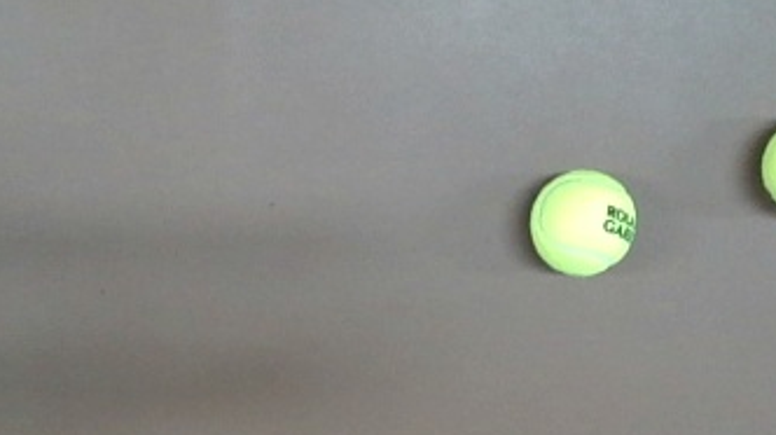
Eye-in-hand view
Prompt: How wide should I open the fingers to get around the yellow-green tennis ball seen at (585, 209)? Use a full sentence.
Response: A gripper closing on the yellow-green tennis ball seen at (585, 209) needs an opening of about 2.5 inches.

